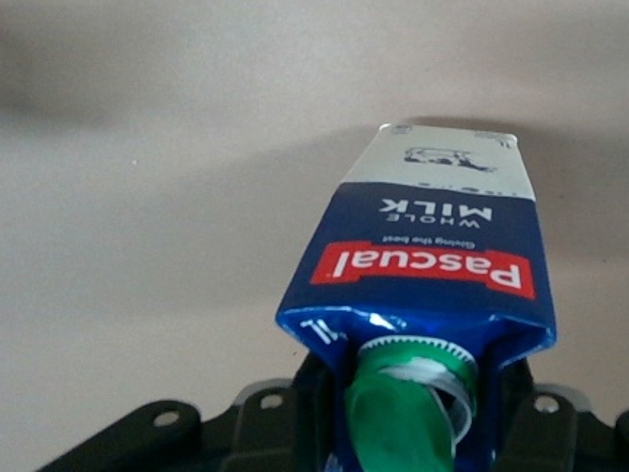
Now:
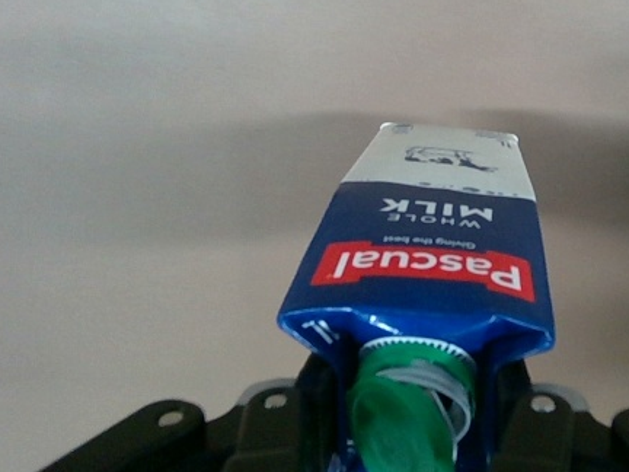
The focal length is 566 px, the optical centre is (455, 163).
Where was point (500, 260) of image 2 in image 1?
moved
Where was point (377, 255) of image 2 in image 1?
moved
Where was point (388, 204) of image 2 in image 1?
moved
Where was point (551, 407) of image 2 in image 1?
on the gripper
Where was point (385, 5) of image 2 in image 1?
out of view
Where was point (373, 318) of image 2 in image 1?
moved
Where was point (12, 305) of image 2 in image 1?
out of view
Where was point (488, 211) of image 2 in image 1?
moved
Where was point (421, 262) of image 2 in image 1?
moved
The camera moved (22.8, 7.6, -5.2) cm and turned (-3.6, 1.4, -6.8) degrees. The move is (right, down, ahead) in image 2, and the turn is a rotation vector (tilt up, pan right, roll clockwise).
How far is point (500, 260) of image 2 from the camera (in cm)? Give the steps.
Same point in image 1: it moved, so can't triangulate
Depth by eye ≈ 16.0 cm
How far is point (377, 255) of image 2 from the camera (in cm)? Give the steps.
Same point in image 1: it moved, so can't triangulate
Depth by eye ≈ 15.6 cm
